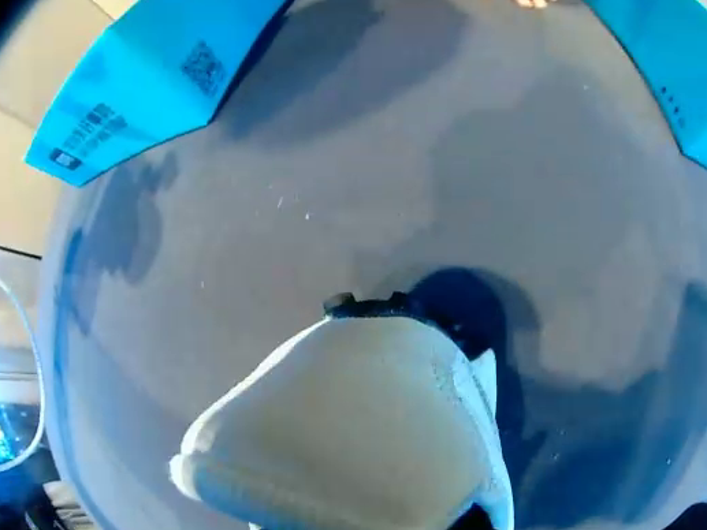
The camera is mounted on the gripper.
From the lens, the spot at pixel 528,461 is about 10.3 cm away.
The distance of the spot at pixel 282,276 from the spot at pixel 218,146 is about 13.1 cm.
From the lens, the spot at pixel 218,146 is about 20.0 cm away.
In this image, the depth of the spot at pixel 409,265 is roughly 14.1 cm.
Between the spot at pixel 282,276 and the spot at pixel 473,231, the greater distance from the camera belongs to the spot at pixel 282,276.
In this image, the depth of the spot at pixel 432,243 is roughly 14.1 cm.
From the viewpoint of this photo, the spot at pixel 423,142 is 15.5 cm away.
